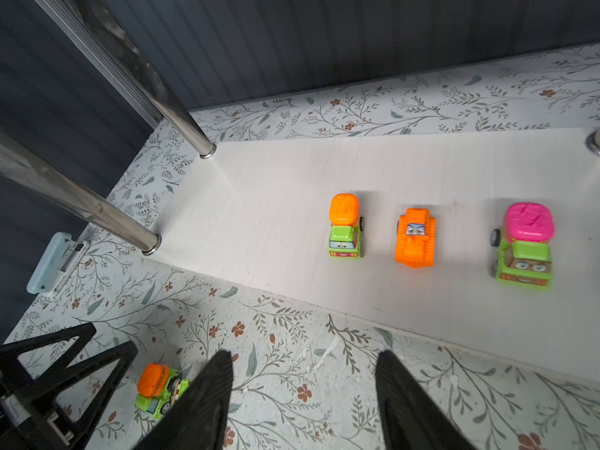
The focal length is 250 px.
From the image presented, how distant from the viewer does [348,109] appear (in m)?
0.44

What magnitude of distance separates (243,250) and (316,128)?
26.6 centimetres

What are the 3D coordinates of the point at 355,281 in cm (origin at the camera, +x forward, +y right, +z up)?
(22.2, 4.9, -4.6)

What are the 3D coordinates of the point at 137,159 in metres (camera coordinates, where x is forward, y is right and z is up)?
(0.622, -0.396, 0.149)

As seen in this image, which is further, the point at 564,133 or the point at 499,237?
the point at 564,133

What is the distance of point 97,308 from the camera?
416 millimetres

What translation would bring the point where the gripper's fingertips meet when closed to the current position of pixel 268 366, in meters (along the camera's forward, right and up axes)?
(0.183, -0.035, -0.095)

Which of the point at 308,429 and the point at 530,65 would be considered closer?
the point at 308,429

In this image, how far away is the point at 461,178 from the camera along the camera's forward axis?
9.19 inches

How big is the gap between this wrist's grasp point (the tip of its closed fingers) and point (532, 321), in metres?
0.17

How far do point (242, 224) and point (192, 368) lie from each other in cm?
17.2

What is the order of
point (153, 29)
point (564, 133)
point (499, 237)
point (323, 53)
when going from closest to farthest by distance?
point (499, 237)
point (564, 133)
point (323, 53)
point (153, 29)

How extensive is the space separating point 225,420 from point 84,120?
76.7cm

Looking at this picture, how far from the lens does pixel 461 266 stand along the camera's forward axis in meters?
0.20

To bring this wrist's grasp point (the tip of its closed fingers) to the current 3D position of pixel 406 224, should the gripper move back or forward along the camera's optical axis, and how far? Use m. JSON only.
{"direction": "forward", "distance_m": 0.110}

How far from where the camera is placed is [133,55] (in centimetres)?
30.1

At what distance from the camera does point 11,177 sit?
0.754 ft

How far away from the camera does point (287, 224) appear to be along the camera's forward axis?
11.02 inches

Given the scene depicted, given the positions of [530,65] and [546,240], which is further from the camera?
[530,65]

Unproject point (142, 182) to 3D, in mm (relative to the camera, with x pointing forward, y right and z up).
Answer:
(563, -347, 88)

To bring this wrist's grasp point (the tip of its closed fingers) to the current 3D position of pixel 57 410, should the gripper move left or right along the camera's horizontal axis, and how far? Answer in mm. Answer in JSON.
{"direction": "left", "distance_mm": 184}

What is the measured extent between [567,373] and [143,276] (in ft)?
1.61

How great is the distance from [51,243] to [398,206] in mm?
590

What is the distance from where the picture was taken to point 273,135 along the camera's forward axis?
0.48 m

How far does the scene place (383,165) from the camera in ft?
0.89

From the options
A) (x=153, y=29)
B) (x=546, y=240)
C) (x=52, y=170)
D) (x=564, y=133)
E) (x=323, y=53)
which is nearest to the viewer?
(x=546, y=240)

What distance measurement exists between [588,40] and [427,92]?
22.5 cm
